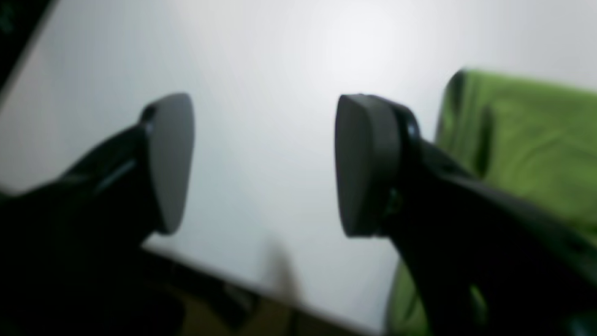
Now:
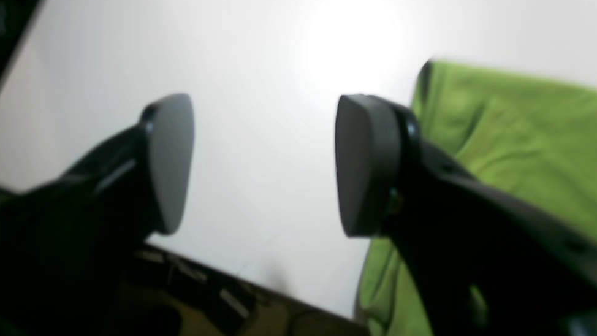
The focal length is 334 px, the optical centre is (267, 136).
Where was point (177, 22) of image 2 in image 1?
[189, 23]
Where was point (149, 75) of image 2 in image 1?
[160, 79]
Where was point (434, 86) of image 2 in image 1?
[468, 97]
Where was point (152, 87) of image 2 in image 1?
[163, 92]
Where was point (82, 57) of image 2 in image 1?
[90, 59]
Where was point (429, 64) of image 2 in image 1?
[461, 74]
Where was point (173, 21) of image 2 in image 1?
[185, 21]
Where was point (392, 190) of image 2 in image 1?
on the gripper
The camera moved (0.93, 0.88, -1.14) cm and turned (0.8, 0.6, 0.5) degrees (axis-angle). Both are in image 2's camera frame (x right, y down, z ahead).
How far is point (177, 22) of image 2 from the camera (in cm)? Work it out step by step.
Match in image 1: (189, 23)
Lens distortion: small
With the camera's turn undone = (189, 23) rotated by (-0.8, -0.6, -0.5) degrees = (185, 29)
Disparity in x = 185 - 177 = 8 px, too small to triangulate
Estimated depth ≈ 26.4 cm
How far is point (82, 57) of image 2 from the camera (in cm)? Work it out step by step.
Match in image 1: (90, 59)
Lens distortion: small
With the camera's turn undone = (90, 59) rotated by (-0.8, -0.6, -0.5) degrees = (85, 65)
Disparity in y = 65 - 57 = 8 px, too small to triangulate
Estimated depth ≈ 27.0 cm
